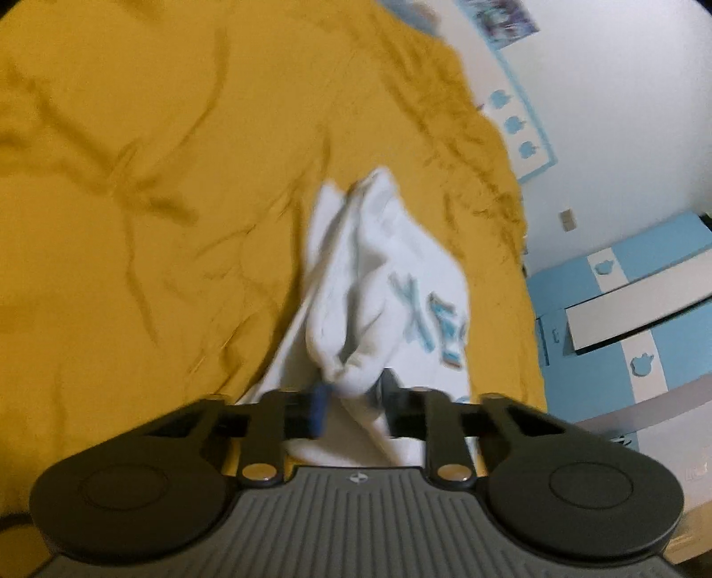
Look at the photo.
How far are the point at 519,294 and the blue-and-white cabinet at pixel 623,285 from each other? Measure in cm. Straight line: 138.5cm.
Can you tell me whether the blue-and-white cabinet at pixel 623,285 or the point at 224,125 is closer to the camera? It looks like the point at 224,125 is nearer.
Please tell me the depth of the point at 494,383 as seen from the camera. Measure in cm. 48.4cm or so.
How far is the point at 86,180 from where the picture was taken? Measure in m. Looks like 0.121m.
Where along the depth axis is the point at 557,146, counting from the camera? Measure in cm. Depth: 157.5cm.
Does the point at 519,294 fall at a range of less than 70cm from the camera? No
